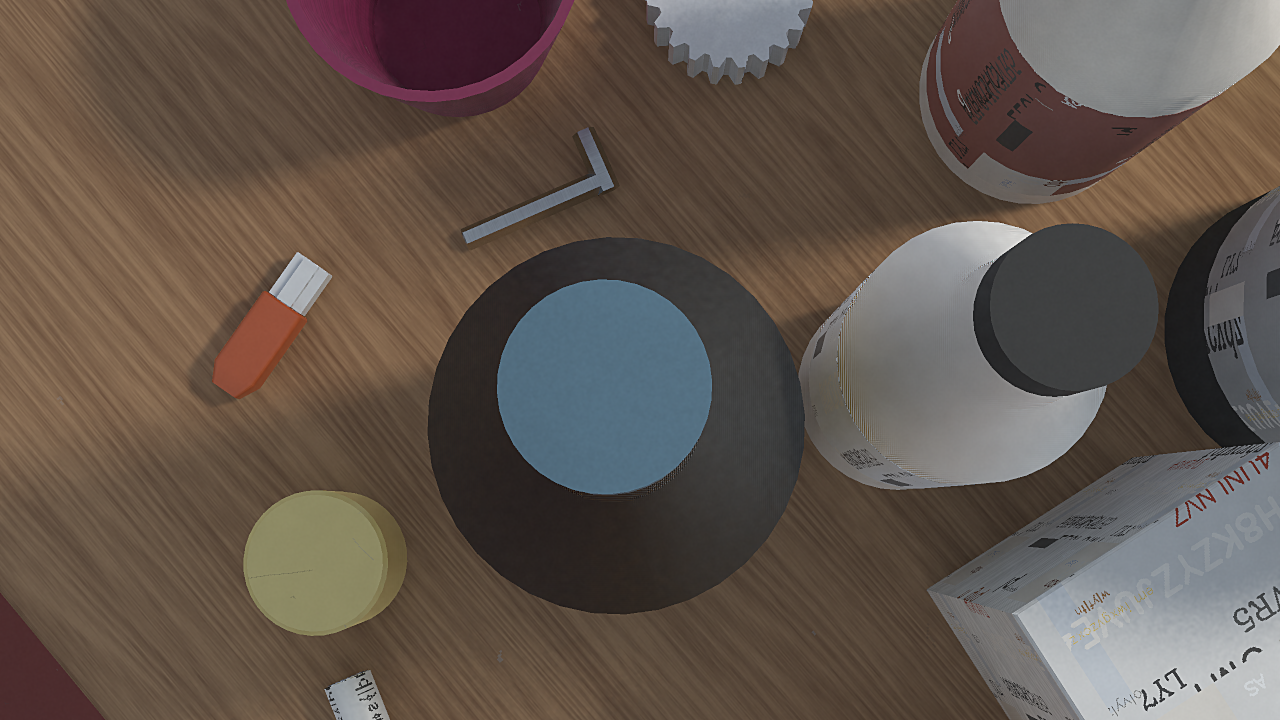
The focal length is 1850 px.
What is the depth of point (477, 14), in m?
0.565
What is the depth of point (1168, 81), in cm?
41.4
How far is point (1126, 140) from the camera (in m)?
0.468
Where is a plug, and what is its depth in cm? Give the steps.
Position in the image: (269, 328)
Edges: (225, 390), (314, 264)
Size in the image = √((314 - 225)² + (390 - 264)²) = 154 px
Real size ≈ 4.6 cm
Depth = focal length · real size / size in the image = 1850 · 4.6 / 154 = 55.3 cm
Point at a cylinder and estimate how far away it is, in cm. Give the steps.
Position in the image: (324, 561)
Edges: (248, 589), (400, 529)
Size in the image = √((400 - 248)² + (589 - 529)²) = 163 px
Real size ≈ 4.9 cm
Depth = focal length · real size / size in the image = 1850 · 4.9 / 163 = 55.6 cm
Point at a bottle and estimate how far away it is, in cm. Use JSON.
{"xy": [975, 353], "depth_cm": 35.4}
